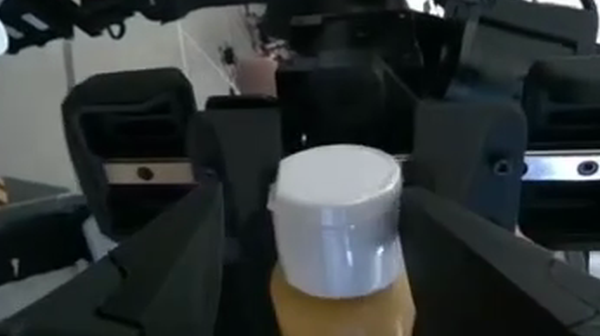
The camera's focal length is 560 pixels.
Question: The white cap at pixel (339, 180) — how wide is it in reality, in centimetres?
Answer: 2.3 cm

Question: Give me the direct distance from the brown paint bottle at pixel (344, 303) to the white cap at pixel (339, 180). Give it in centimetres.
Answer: 2.4 cm

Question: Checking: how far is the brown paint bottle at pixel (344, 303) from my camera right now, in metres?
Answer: 0.108 m

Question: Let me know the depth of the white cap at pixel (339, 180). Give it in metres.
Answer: 0.109 m

